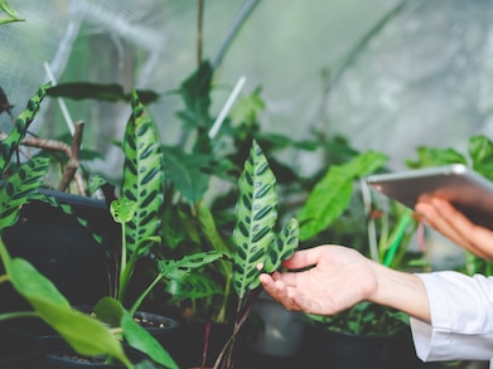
Q1. Say the depth of the patterned leaf at pixel (141, 179). Measure in centimetres.
A1. 97.8cm

Q2. Estimate depth: the tablet. Measure in centimetres.
A2. 82.0cm

Q3. Pixel (32, 247) is how far from the camera in centimetres?
A3. 102.9cm

Q4. Judging from the image, how far is the tablet at pixel (465, 197) from the patterned leaf at pixel (141, 179) in centimetres?
A4. 35.5cm

Q5. Looking at this photo, what's the depth of pixel (67, 275) in centimetres?
A5. 105.3cm

Q6. Pixel (135, 193) closer than 70cm to the lens? Yes or no?
A6. no

